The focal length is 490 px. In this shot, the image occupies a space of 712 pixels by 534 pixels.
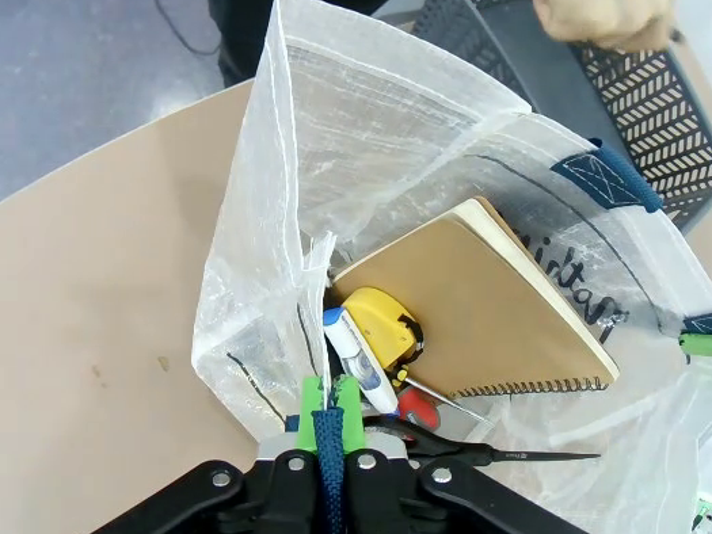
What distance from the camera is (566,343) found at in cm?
21.9

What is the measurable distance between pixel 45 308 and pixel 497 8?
51.0 centimetres

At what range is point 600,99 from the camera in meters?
0.478

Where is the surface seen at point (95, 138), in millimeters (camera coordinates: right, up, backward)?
(-714, 353, -1190)

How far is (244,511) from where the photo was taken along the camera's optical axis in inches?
3.67

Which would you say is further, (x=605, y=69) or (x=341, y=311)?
(x=605, y=69)

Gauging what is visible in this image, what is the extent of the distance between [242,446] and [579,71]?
1.652 ft

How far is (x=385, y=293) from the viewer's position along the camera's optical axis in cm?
29.1

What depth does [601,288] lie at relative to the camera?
0.725ft

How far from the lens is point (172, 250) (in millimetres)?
382

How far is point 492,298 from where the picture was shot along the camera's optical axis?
226 millimetres

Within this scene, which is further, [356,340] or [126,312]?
[126,312]

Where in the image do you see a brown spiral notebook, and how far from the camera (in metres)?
[494,301], 0.227 metres

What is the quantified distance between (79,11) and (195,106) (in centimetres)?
126.0

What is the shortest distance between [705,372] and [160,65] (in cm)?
141.9

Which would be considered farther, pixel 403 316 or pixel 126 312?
pixel 126 312

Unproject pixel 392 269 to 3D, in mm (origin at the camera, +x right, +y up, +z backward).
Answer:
(19, -1, -261)

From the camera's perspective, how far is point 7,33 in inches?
45.23

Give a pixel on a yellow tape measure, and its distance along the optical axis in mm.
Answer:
(377, 321), 302 mm
